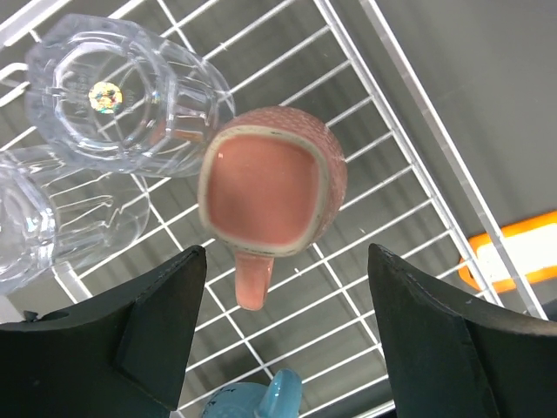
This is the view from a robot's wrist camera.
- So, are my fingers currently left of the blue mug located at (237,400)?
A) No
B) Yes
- A)
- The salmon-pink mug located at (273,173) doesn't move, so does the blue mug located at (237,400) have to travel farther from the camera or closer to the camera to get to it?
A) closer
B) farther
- A)
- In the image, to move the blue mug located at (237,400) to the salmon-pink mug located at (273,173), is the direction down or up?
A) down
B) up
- B)
